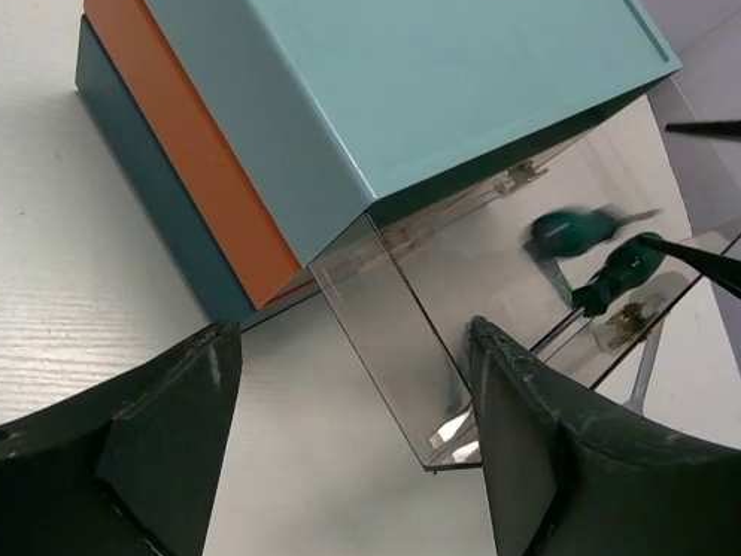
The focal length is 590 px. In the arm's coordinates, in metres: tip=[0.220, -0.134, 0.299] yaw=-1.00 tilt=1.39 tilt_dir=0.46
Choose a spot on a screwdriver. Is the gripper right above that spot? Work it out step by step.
Screwdriver: at (631, 263)
Going straight down, the gripper lands at: (137, 473)
Gap right in the image ≈ 0.262 m
Gap up in the image ≈ 0.132 m
Image right, in the arm's axes = (cos(yaw), sin(yaw)) = (cos(-1.00), sin(-1.00)) = (0.540, -0.841)
Image up, in the arm's axes = (-sin(yaw), cos(yaw)) = (0.841, 0.540)
Move = gap right · image right + gap up · image up = 0.262 · (0.540, -0.841) + 0.132 · (0.841, 0.540) = (0.252, -0.149) m
New position = tip + move = (0.220, -0.134) + (0.252, -0.149) = (0.472, -0.283) m
Length of the move = √(0.252² + (-0.149)²) = 0.293 m
Lined up (within 0.02 m)? 0.293 ≥ 0.02, so no
